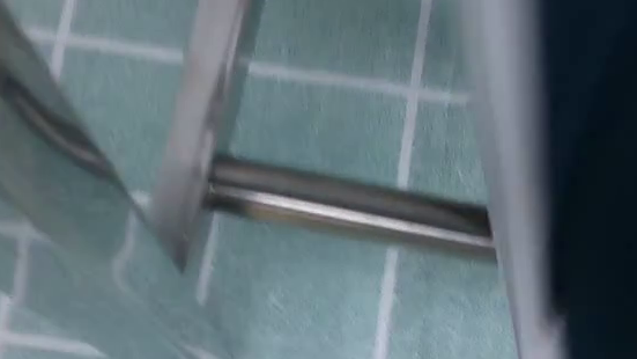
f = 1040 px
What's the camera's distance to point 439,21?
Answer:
287 millimetres
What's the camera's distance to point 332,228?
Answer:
201 millimetres
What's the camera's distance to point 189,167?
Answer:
192 millimetres
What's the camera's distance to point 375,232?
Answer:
200 millimetres
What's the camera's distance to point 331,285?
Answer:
268 millimetres
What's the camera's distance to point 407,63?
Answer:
284 millimetres
